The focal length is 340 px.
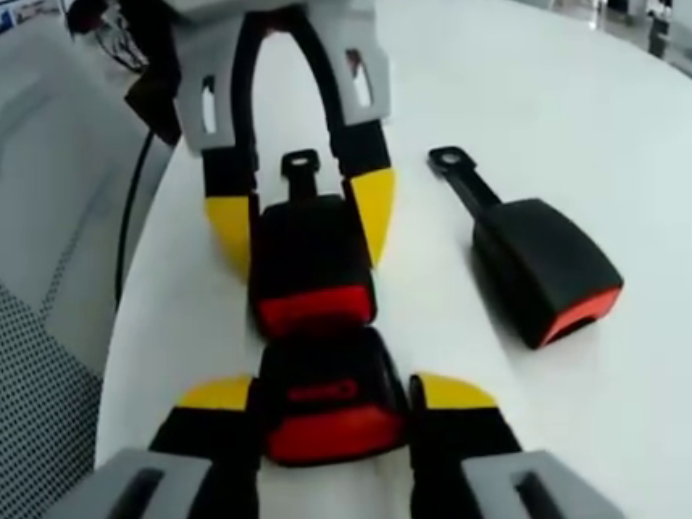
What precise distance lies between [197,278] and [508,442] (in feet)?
0.550

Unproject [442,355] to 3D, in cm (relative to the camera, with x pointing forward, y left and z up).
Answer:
(13.8, -4.1, -4.1)

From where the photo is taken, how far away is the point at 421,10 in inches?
28.67

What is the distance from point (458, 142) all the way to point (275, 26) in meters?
0.168

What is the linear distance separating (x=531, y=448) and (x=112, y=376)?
194mm

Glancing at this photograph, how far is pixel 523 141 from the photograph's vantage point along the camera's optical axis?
244 mm

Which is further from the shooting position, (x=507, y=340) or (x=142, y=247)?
(x=142, y=247)

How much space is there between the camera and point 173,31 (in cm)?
11.0

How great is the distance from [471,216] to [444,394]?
0.409ft

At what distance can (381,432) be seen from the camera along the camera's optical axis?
102 mm

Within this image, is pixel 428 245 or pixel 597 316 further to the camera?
pixel 428 245

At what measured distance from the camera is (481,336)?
0.463ft

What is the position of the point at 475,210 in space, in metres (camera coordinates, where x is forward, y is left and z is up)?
(0.189, -0.076, 0.028)

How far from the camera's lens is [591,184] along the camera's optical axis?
20.2 centimetres

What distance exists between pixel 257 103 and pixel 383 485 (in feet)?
1.181

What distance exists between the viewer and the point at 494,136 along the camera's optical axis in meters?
0.250

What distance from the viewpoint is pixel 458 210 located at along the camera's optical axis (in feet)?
0.640

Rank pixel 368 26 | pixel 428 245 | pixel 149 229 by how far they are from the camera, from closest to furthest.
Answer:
pixel 368 26
pixel 428 245
pixel 149 229

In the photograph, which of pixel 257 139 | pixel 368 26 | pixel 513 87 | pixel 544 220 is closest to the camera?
pixel 368 26

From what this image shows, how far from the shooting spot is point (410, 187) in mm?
213

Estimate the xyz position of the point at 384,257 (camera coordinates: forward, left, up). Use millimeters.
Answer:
(177, -20, 1)

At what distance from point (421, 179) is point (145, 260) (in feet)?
0.616

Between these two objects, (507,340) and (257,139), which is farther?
(257,139)
